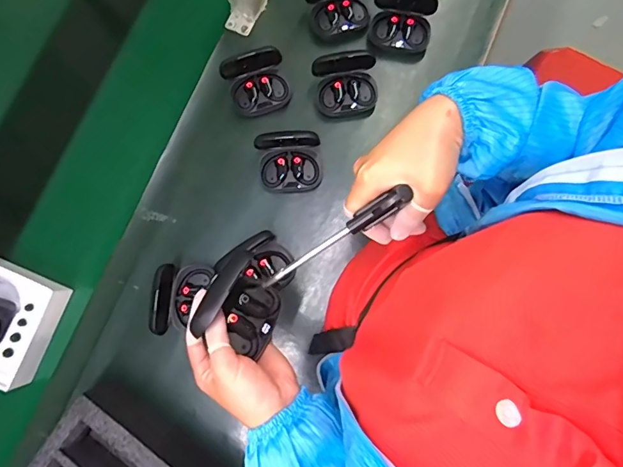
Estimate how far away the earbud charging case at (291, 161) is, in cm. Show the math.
Opposite edges: (253, 144), (320, 144)
Physical size ≈ 9.1 cm
Size in the image = 320 - 253 = 67 px
Focal length ≈ 450 px
Distance = focal length × physical size / size in the image = 450 × 9.1 / 67 = 61.1 cm
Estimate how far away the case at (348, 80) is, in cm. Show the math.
Opposite edges: (344, 51), (344, 119)
Physical size ≈ 9.5 cm
Size in the image = 119 - 51 = 68 px
Distance = focal length × physical size / size in the image = 450 × 9.5 / 68 = 62.9 cm
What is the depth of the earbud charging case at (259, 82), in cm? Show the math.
Opposite edges: (247, 51), (265, 114)
Physical size ≈ 9.2 cm
Size in the image = √((265 - 247)² + (114 - 51)²) = 66 px
Distance = focal length × physical size / size in the image = 450 × 9.2 / 66 = 62.7 cm
